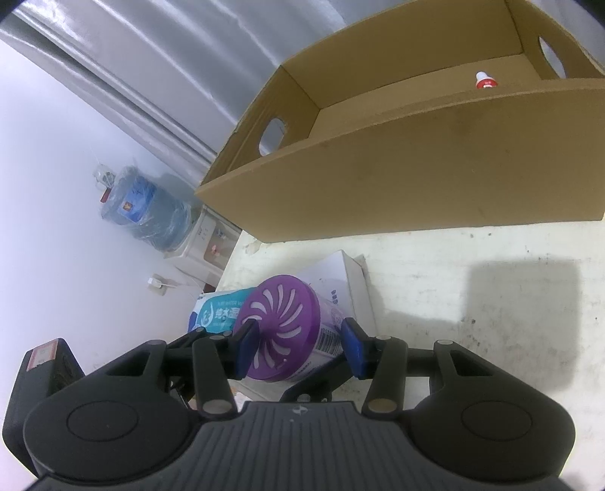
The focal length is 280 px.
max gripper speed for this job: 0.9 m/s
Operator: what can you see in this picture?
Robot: a black gripper is around a round purple item on a white table, with a teal pack and a white box beside it, a cardboard box behind, and a big water bottle off to the left.
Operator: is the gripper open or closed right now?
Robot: partly open, around the purple item
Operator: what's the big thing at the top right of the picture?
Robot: it's an open cardboard box with handle holes in its sides.
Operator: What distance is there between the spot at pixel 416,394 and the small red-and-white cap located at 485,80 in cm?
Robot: 30.2 cm
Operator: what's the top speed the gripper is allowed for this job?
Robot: 0.9 m/s
